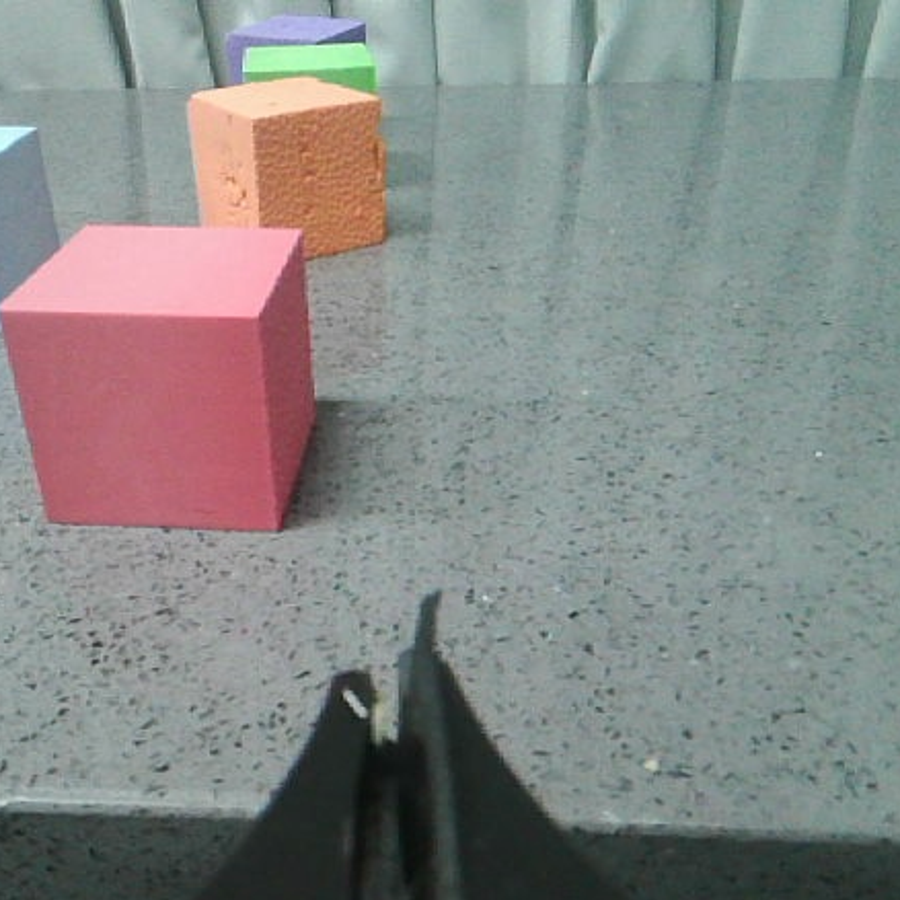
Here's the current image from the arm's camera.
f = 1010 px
Looking down the gripper's axis, the fingertips are behind the orange foam cube seen at 288,153 by 322 mm.
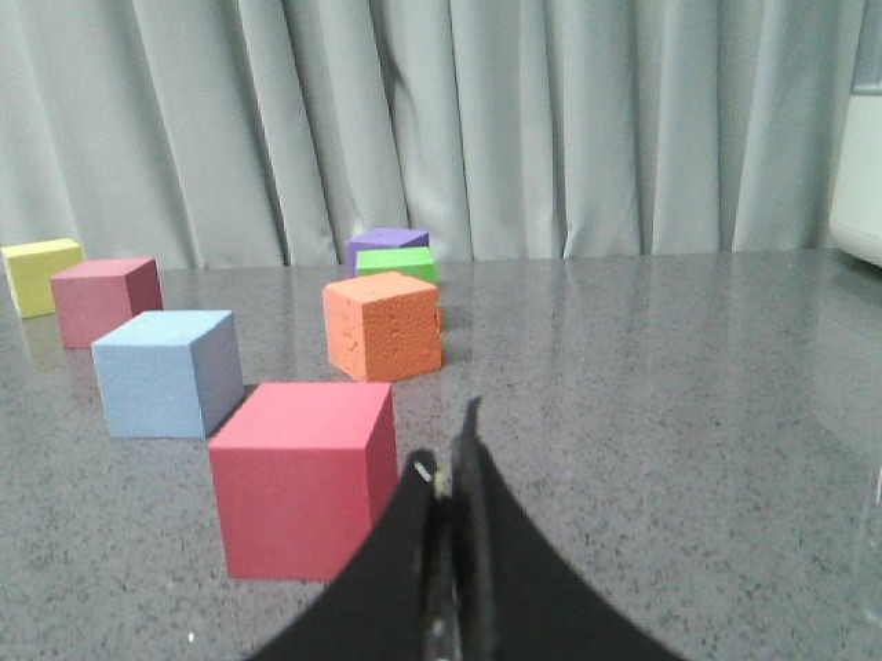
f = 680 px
Looking down the gripper's axis, the fingertips are behind the red foam cube seen at 305,464 by 124 mm.
